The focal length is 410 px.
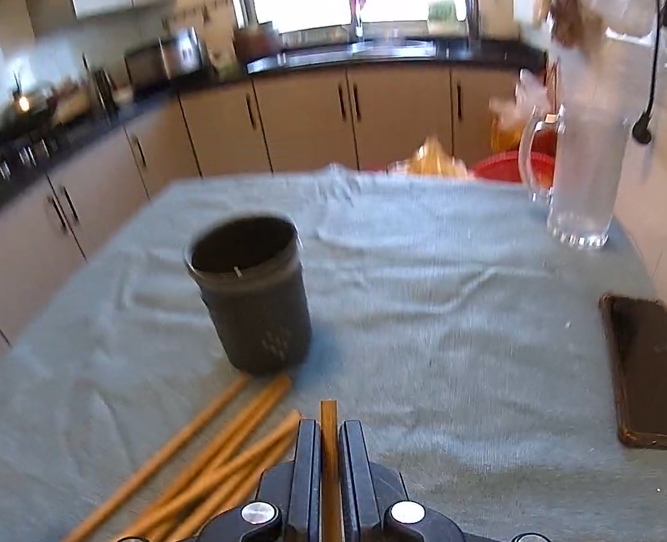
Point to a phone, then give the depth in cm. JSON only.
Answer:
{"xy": [652, 372], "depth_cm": 24.9}

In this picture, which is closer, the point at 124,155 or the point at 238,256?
the point at 238,256

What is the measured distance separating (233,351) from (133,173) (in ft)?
4.224

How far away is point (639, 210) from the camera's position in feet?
1.814

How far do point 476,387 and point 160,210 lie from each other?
52.7 cm

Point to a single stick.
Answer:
(331, 532)

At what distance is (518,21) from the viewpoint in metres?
1.323

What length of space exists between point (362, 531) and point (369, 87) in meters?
1.488

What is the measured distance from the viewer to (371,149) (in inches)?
59.59

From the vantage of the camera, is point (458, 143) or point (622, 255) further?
point (458, 143)

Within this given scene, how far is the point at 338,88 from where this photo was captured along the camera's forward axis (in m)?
1.397

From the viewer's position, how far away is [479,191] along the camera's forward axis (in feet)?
1.735

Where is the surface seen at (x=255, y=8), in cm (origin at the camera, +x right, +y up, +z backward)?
(-39.3, 141.6, -181.9)

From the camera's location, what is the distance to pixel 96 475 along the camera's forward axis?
0.791ft

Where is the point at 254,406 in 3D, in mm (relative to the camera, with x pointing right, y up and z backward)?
(-58, -98, -282)

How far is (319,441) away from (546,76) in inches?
56.49

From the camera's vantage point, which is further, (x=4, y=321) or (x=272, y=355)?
(x=4, y=321)

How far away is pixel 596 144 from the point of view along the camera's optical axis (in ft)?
1.138

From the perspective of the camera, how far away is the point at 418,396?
278mm
